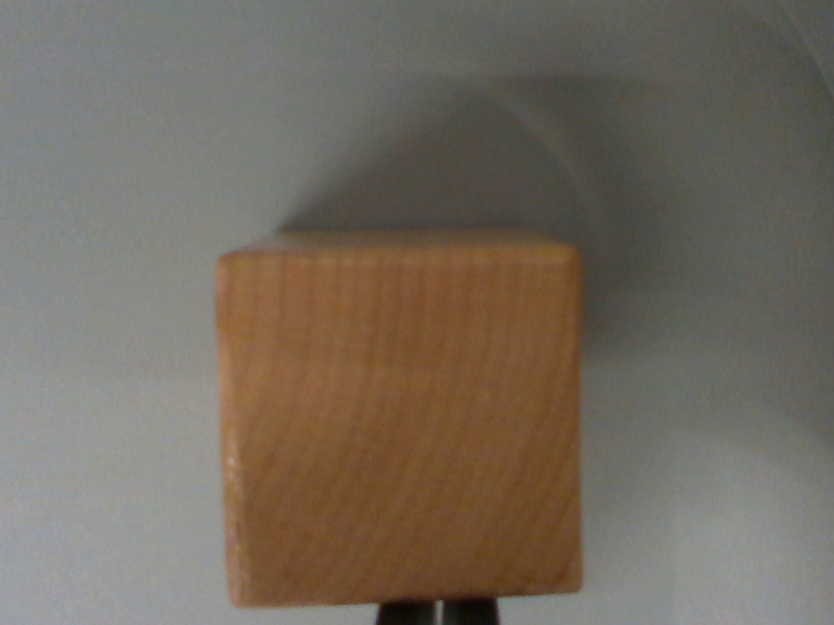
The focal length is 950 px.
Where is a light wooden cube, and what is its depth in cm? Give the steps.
Position in the image: (400, 422)
Edge pixels: (220, 423), (579, 411)
Span in pixels = sqrt((579 - 220)^2 + (423 - 411)^2) = 359 px
Real span: about 4.3 cm
Depth = focal length * real span / span in pixels = 950 * 4.3 / 359 = 11.4 cm
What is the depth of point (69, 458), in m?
0.159
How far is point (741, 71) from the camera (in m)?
0.155
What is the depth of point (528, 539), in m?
0.116
